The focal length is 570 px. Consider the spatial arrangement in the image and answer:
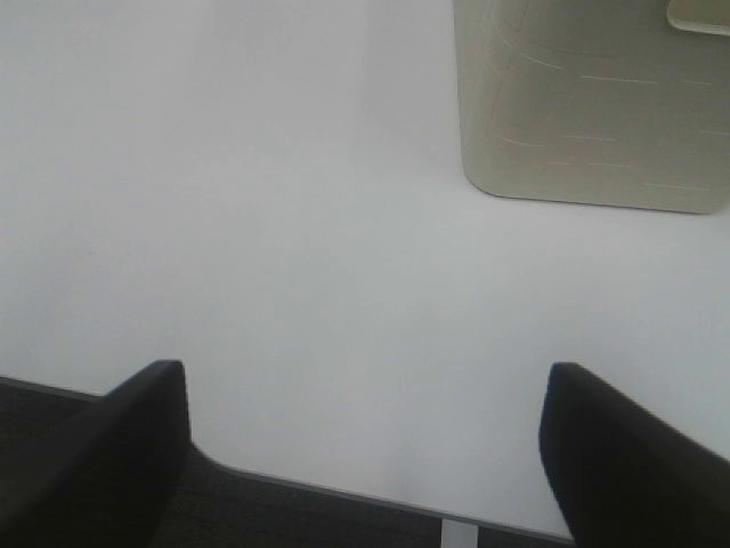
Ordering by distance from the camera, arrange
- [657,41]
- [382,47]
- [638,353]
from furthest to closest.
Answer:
[382,47], [638,353], [657,41]

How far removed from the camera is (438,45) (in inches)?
22.65

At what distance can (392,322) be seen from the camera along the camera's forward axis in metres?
0.412

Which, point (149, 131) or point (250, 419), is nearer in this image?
point (250, 419)

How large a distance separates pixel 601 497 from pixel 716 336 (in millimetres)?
397

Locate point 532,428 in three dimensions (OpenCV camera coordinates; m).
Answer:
(0.110, 0.115, 0.379)

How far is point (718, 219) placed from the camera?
19.12 inches

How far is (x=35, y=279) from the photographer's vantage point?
408mm

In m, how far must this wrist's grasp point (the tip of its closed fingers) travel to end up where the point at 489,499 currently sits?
0.272

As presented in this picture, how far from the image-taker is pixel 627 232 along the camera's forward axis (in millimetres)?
471

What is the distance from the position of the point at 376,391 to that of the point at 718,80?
0.943 ft

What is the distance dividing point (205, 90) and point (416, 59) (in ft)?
0.668

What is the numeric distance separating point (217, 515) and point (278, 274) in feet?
0.539

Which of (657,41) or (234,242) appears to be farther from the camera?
(234,242)

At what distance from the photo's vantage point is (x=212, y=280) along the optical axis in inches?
16.51

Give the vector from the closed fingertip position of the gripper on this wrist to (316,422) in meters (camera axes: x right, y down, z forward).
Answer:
(-0.032, 0.078, 0.249)

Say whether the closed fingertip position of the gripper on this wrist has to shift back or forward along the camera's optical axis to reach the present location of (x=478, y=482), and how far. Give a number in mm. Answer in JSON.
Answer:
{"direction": "forward", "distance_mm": 237}

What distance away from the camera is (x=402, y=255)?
0.442 m

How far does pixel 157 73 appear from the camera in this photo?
522mm

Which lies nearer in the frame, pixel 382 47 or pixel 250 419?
pixel 250 419

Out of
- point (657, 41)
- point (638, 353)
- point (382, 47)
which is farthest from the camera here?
point (382, 47)

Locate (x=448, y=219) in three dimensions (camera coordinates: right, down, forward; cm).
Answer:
(6.8, -2.8, 46.2)

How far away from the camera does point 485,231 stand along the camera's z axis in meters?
0.460

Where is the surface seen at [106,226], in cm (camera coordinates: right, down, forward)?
(-19.6, -2.1, 43.5)

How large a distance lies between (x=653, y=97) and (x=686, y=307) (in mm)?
169

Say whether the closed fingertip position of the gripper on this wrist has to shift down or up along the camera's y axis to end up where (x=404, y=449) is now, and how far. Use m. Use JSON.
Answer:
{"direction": "down", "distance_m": 0.093}

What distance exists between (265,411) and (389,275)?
0.134 m
